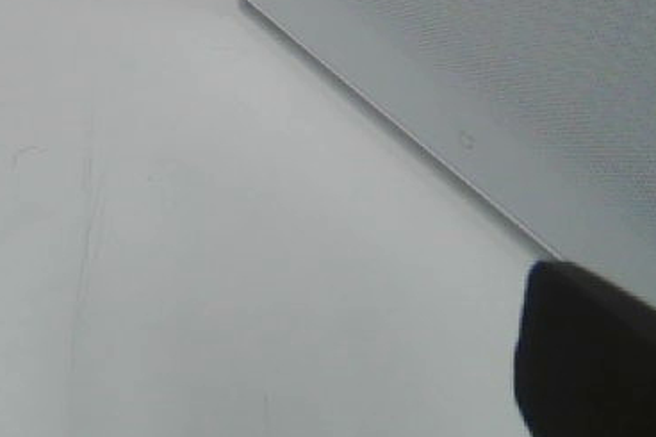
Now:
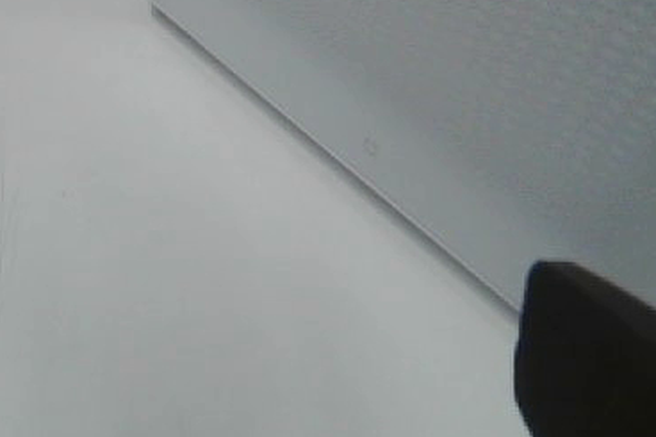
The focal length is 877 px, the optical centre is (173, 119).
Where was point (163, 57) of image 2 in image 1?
[251, 52]
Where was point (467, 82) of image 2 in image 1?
[576, 79]
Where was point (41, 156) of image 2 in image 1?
[132, 146]
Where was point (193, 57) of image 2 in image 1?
[282, 52]
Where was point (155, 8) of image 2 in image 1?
out of view
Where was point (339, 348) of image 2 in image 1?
[433, 346]
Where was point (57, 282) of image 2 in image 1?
[149, 270]
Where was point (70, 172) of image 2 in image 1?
[160, 162]
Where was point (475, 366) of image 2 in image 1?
hidden
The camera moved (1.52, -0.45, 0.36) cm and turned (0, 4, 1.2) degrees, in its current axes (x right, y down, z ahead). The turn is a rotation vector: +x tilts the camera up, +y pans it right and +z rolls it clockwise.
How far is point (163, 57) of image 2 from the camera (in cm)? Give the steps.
Match in image 1: (251, 52)
Lens distortion: small
With the camera's turn undone = (251, 52) rotated by (0, -4, -1.2) degrees = (188, 51)
Parallax in x = 188 - 163 = 25 px
Pixels from centre = 188 - 173 = 15 px
Depth = (focal length * move right - pixels from centre * move ahead) / parallax = (877 * 1.52 - 15 * 0.36) / 25 = (1333.04 - 5.4) / 25 = 1327.64 / 25 = 53.1 cm
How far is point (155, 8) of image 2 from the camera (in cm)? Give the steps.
Match in image 1: out of view, so can't triangulate
Depth: about 55.5 cm
